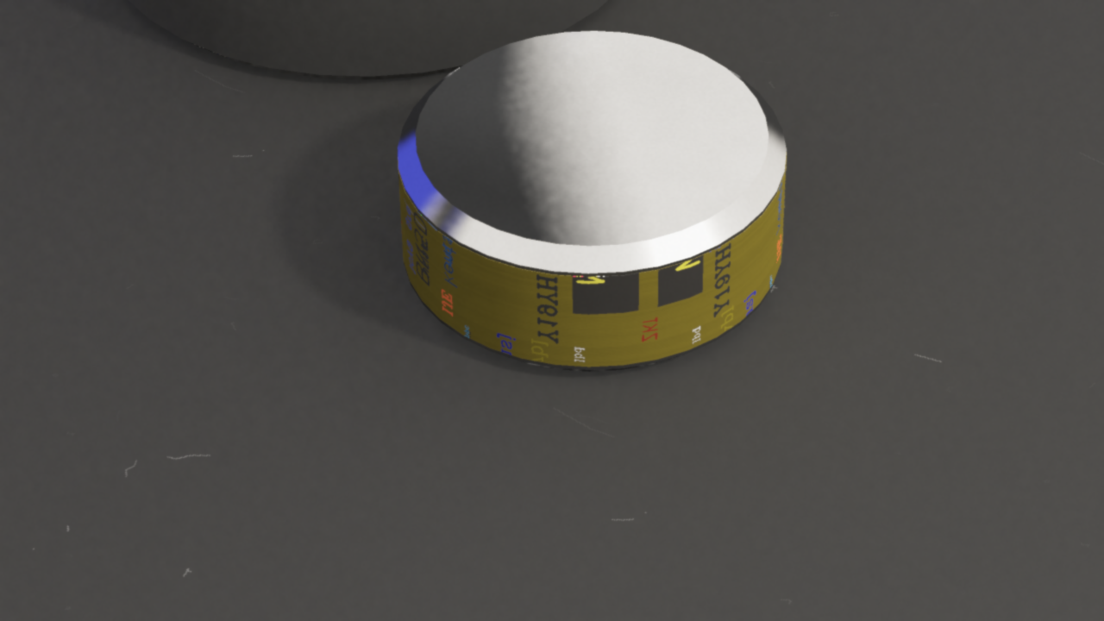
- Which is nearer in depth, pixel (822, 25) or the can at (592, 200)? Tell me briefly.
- That's the can at (592, 200).
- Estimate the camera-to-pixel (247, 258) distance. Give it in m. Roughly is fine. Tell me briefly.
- Its depth is about 0.72 meters.
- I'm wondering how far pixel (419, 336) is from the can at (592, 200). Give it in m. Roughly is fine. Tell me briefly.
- Best guess: 0.05 meters.
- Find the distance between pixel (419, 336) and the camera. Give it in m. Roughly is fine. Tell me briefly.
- Approximately 0.69 meters.
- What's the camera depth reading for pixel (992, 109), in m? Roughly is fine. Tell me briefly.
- The depth is 0.76 meters.
